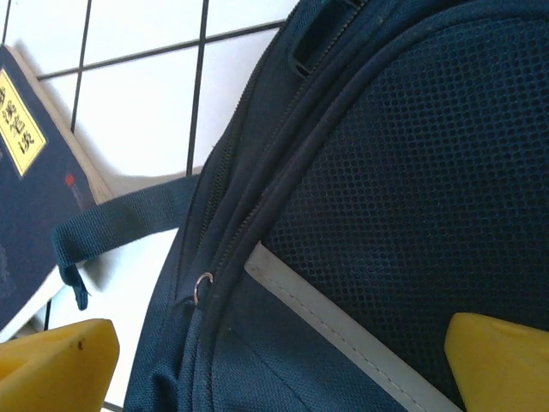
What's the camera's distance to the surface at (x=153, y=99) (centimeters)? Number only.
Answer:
19.3
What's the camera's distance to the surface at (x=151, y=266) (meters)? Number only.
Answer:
0.178
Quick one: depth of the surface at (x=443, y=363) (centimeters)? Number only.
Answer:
9.4
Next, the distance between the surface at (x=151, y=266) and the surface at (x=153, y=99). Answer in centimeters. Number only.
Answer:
9.4
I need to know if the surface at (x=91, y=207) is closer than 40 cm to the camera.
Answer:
Yes
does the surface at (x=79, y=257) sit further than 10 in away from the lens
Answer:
No
